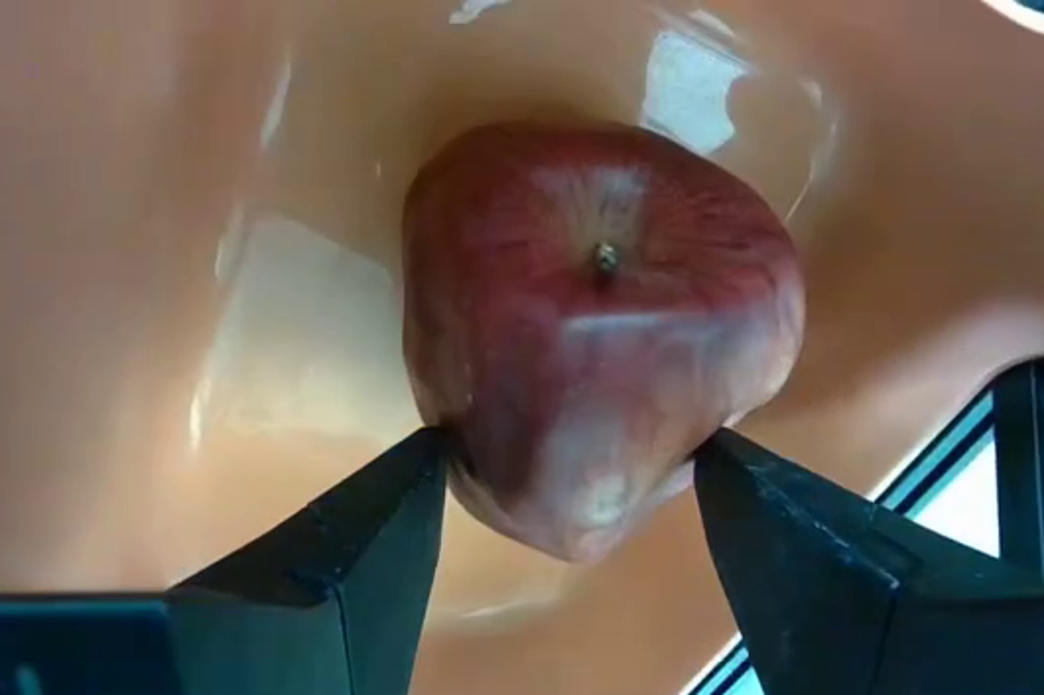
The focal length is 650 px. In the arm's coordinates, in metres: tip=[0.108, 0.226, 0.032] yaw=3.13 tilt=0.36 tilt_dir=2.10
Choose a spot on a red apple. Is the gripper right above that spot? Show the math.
Red apple: pixel (601, 337)
Spot straight below the gripper: (585, 467)
Gap right in the image ~ 0.000 m
Gap up in the image ~ 0.030 m
Image right, in the arm's axes = (cos(yaw), sin(yaw)) = (cos(3.13), sin(3.13)) = (-1.000, 0.012)
Image up, in the arm's axes = (-sin(yaw), cos(yaw)) = (-0.012, -1.000)
Move = gap right * image right + gap up * image up = 0.000 * (-1.000, 0.012) + 0.030 * (-0.012, -1.000) = (0.000, -0.030) m
Goal = tip + move = (0.108, 0.226) + (0.000, -0.030) = (0.108, 0.196) m
Distance to move = sqrt(0.000**2 + (-0.030)**2) = 0.030 m
Lined up (within 0.02 m)? 0.030 >= 0.02, so no
